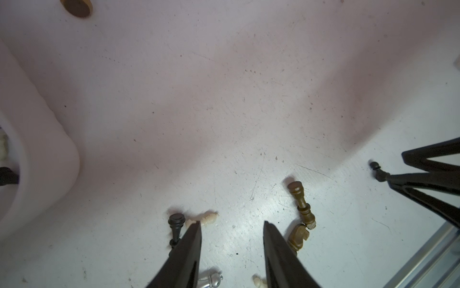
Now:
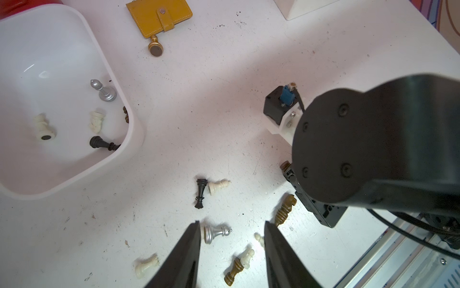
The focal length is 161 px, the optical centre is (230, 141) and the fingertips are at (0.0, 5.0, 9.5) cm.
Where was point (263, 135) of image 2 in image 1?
[264, 141]
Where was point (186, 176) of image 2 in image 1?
[153, 211]
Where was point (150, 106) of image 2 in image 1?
[84, 107]
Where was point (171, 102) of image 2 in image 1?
[119, 99]
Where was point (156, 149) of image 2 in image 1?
[104, 176]
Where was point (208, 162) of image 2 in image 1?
[184, 189]
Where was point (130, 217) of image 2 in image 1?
[79, 274]
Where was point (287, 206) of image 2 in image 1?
[296, 242]
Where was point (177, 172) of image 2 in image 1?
[140, 207]
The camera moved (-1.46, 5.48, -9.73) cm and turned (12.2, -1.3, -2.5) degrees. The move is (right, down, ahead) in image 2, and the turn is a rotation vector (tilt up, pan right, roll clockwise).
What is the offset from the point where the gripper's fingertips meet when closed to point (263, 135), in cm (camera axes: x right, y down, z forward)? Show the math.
Same point in image 1: (264, 141)
Lens distortion: small
Corrected for the turn = (264, 141) rotated by (-12.2, 1.3, 2.5) degrees = (268, 178)
Disparity in y = 178 - 135 = 43 px
Pixels from centre = 178 - 141 = 37 px
Depth = (focal length · move down - pixels from centre · move ahead) / disparity = (161 · 5.48 - 37 · (-9.73)) / 43 = (882.28 - (-360.01)) / 43 = 1242.29 / 43 = 28.9 cm
Right of the camera = (x - centre x) · depth / focal length = (263 - 230) · 28.9 / 161 = 5.9 cm
Down from the camera = (y - centre y) · depth / focal length = (135 - 141) · 28.9 / 161 = -1.1 cm
From the fingertips = (right, down, depth) - fingertips = (5.9, -1.1, 28.9) - (0.0, 5.0, 9.5) = (5.9, -6.1, 19.4) cm
Between the fingers? no
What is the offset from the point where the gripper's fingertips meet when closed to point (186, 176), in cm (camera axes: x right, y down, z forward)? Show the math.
Same point in image 1: (153, 211)
Lens distortion: small
Corrected for the turn = (153, 211) rotated by (-12.2, 1.3, 2.5) degrees = (144, 252)
Disparity in y = 252 - 176 = 76 px
Pixels from centre = 252 - 141 = 111 px
Depth = (focal length · move down - pixels from centre · move ahead) / disparity = (161 · 5.48 - 111 · (-9.73)) / 76 = (882.28 - (-1080.03)) / 76 = 1962.31 / 76 = 25.8 cm
Right of the camera ≈ -7.2 cm
Down from the camera ≈ 5.3 cm
From the fingertips = (right, down, depth) - fingertips = (-7.2, 5.3, 25.8) - (0.0, 5.0, 9.5) = (-7.2, 0.3, 16.3) cm
Between the fingers? no
